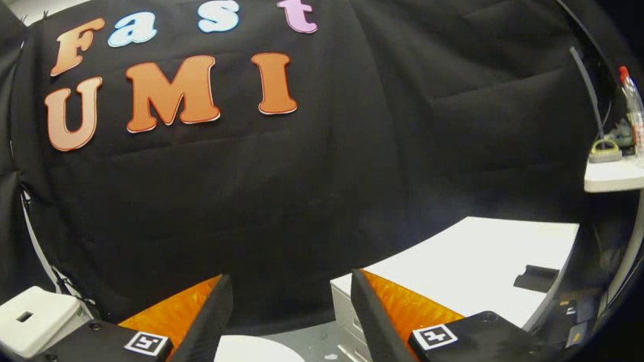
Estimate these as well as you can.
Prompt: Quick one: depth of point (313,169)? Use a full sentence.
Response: The estimated depth of point (313,169) from the camera is 113.2 centimetres.

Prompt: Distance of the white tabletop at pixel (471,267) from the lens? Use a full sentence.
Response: The white tabletop at pixel (471,267) sits 46.6 centimetres from the camera.

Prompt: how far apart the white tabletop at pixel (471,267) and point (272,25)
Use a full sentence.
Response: The real-world distance between the white tabletop at pixel (471,267) and point (272,25) is approximately 132.4 centimetres.

